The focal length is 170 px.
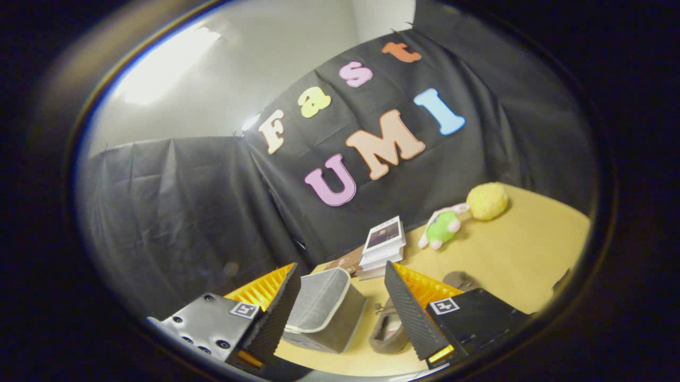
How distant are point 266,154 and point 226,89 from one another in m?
0.994

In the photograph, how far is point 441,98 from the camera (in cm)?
69.5

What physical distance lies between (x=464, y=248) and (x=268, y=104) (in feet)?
5.557

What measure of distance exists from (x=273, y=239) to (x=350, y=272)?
0.652 meters

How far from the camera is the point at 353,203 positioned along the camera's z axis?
104.4 cm

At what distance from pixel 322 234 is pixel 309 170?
504 mm

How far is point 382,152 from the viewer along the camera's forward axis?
90.9 cm

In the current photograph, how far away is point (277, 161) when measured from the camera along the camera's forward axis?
3.943ft

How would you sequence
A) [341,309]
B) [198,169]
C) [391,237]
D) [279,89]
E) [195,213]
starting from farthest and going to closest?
[279,89] > [198,169] > [195,213] > [391,237] > [341,309]

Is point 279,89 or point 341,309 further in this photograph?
point 279,89

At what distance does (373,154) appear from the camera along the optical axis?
93.2cm

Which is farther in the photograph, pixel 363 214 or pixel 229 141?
pixel 229 141

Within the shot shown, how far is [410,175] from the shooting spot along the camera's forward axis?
87.6 cm

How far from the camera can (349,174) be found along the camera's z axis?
1.014 m

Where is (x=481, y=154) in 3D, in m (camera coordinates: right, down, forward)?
(0.706, -0.260, 0.670)

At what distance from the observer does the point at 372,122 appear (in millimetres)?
894

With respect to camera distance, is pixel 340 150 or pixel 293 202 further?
pixel 293 202

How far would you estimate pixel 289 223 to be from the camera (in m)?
1.186

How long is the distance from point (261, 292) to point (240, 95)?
72.74 inches

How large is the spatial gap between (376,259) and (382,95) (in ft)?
3.197

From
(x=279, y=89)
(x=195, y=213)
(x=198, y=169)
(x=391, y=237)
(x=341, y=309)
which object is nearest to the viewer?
(x=341, y=309)

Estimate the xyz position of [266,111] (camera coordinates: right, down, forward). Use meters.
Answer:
(-0.650, -0.828, 1.173)

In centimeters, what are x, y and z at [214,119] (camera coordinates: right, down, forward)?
(-128.1, -89.0, 117.5)
